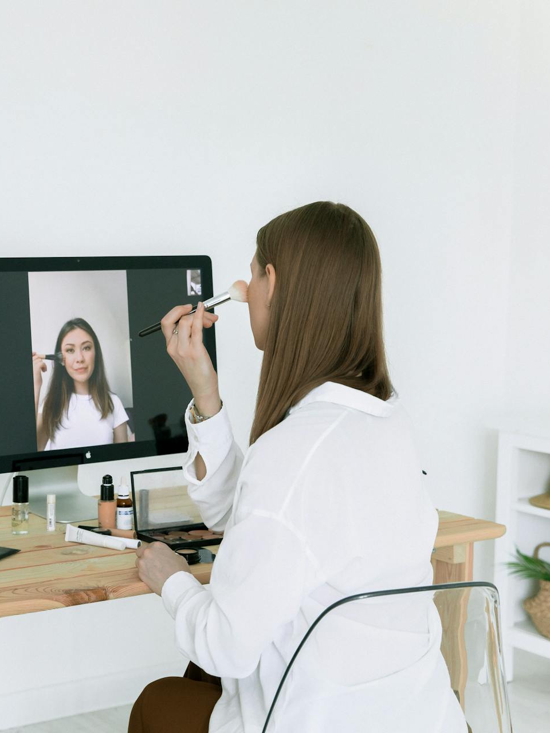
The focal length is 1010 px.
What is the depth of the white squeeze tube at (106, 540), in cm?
182.3
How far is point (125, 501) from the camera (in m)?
1.934
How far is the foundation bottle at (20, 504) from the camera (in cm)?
194.7
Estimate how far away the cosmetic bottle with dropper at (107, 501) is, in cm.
196.3
